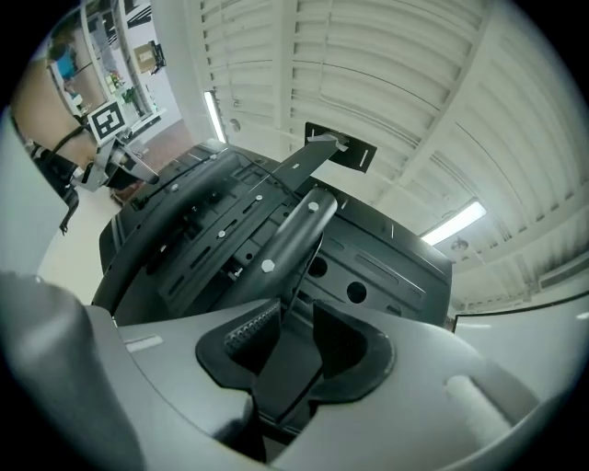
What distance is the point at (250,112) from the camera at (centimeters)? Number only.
160.4

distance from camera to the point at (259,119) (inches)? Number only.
64.2

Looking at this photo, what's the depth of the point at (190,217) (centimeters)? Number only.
22.3

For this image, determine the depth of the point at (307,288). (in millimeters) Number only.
176

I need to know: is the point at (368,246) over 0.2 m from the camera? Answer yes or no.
Yes

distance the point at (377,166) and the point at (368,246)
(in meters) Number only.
1.488

